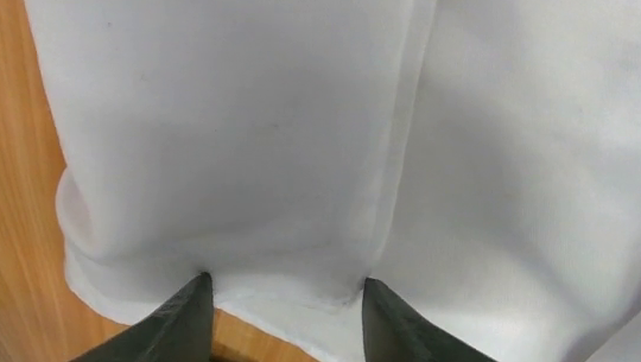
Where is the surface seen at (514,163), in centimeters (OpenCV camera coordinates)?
(4.2, -0.4, 11.4)

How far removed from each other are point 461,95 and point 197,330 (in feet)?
0.25

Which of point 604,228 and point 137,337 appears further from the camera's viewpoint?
point 604,228

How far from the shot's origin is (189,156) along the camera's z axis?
0.433 feet

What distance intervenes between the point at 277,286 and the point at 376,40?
8.0 cm

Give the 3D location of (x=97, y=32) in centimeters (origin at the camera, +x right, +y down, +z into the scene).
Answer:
(-5.2, -3.4, 12.0)

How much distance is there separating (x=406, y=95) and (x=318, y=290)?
0.07 meters

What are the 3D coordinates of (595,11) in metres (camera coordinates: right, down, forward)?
(0.048, -0.030, 0.095)

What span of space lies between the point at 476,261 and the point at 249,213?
0.06m

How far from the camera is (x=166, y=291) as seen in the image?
0.15 m

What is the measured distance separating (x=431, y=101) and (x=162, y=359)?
7.4cm

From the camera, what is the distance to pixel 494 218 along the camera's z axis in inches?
4.88

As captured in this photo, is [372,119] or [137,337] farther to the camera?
[372,119]

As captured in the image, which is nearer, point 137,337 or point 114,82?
point 137,337

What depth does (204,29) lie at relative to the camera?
0.371ft

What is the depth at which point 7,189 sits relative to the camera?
177mm

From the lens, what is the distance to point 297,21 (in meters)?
0.11

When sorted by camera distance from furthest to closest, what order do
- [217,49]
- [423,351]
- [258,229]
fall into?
1. [258,229]
2. [217,49]
3. [423,351]

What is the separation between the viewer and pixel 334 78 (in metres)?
0.11

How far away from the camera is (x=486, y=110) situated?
10.9 centimetres

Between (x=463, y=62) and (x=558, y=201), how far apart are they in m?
0.04

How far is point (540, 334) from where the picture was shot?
0.14m

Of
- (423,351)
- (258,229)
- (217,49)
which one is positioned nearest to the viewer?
(423,351)
